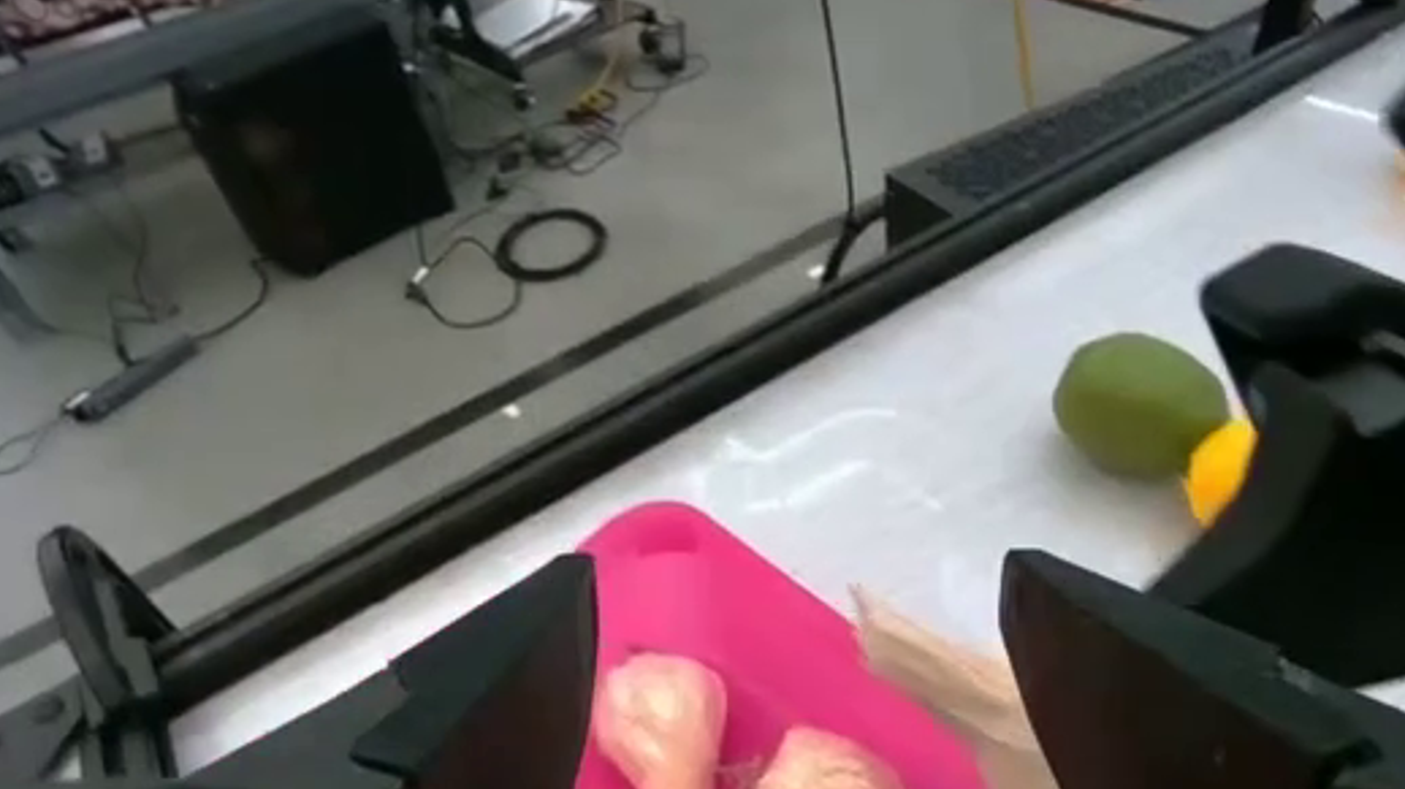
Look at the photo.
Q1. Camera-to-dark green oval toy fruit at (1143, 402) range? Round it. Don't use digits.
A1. thirty-one centimetres

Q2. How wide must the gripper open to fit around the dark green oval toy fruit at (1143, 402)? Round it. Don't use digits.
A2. five centimetres

